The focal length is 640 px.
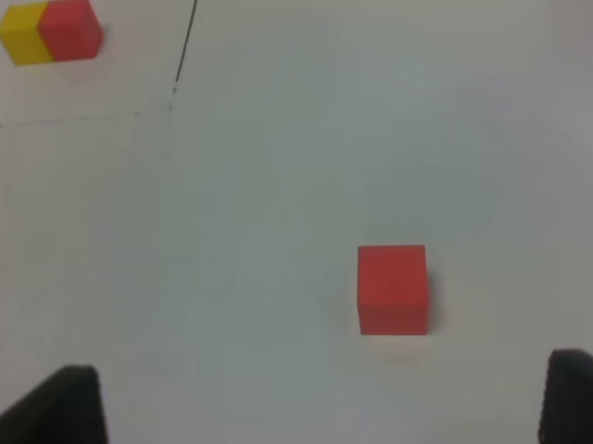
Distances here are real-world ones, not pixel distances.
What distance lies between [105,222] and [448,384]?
0.268 m

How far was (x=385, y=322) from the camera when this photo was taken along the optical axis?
37.7 centimetres

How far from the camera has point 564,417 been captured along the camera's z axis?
0.120m

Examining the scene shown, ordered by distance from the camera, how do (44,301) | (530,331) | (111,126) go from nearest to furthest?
(530,331)
(44,301)
(111,126)

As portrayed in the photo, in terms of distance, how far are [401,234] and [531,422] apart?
14.5cm

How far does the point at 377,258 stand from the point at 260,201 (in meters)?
0.120

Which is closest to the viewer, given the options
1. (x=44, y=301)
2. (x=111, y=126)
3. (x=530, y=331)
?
(x=530, y=331)

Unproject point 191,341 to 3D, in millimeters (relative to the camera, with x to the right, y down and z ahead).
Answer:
(-66, 75, 401)

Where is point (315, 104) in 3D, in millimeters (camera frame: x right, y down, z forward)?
(16, -97, 527)

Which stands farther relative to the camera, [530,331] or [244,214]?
[244,214]

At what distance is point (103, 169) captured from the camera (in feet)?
1.663

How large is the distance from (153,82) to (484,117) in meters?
0.285

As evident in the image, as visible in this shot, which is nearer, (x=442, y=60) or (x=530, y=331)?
(x=530, y=331)

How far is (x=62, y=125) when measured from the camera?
545 millimetres

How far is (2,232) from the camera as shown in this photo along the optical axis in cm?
47.6

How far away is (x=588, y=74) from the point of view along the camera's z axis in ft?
1.684

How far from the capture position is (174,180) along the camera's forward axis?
1.610 feet

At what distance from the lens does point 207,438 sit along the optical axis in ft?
1.184

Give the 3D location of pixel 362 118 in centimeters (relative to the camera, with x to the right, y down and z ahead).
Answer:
(5.3, -8.3, 51.0)

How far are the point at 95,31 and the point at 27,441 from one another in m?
0.566

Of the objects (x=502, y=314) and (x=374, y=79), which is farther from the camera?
(x=374, y=79)

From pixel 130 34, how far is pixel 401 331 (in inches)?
15.99

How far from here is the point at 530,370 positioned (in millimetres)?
365
